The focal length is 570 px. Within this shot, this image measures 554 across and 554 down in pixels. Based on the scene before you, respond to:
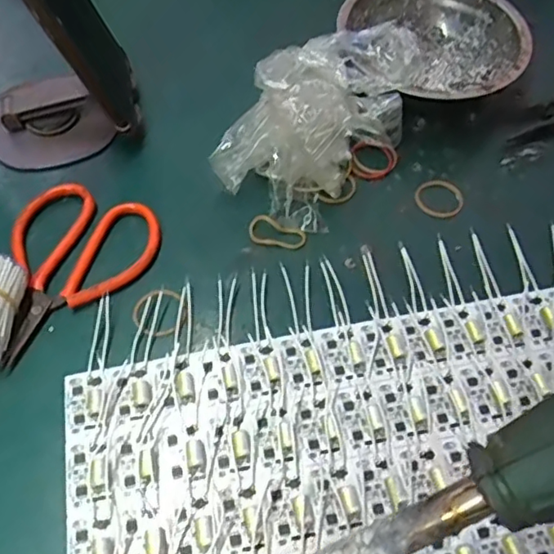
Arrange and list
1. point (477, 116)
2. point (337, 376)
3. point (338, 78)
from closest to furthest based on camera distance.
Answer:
1. point (337, 376)
2. point (338, 78)
3. point (477, 116)

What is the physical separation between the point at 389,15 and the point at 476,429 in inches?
11.57

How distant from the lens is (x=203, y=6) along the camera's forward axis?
67.4 cm

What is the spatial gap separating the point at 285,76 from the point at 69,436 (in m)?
0.252

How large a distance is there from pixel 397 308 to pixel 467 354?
4.4 cm

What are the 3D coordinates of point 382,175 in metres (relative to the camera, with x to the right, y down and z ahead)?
(0.068, -0.066, 0.369)

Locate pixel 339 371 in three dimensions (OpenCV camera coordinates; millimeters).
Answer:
(33, 50, 301)

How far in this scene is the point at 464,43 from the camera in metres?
0.411

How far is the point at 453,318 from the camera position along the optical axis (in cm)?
31.6

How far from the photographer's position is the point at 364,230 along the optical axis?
34.7cm

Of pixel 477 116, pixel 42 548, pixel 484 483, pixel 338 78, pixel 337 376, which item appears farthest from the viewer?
pixel 477 116

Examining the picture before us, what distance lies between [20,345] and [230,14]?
0.506 meters

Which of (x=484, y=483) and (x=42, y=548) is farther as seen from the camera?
(x=42, y=548)

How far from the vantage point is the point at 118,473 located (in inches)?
10.69

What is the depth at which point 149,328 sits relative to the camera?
310 mm

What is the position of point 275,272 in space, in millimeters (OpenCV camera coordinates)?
(-1, -3, 325)

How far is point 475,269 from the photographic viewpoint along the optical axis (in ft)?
1.078

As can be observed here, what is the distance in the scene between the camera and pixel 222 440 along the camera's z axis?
28.1 cm

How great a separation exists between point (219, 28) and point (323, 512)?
59.1 cm

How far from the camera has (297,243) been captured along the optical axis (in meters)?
0.341

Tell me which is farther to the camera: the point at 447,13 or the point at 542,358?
the point at 447,13

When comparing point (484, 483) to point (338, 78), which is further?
point (338, 78)

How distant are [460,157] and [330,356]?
0.548 feet
